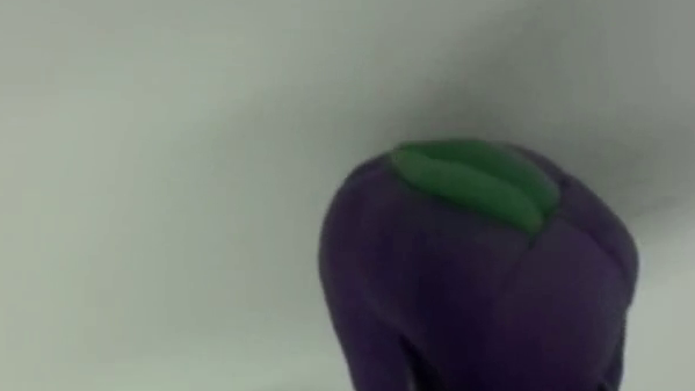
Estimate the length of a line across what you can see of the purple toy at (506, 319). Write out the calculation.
True span ≈ 6.1 cm
Edges: (338, 190), (599, 390)
Span in the image = sqrt((599 - 338)^2 + (390 - 190)^2) = 329 px
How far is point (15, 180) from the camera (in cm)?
24.0
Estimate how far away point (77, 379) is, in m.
0.266
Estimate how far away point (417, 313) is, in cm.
14.6
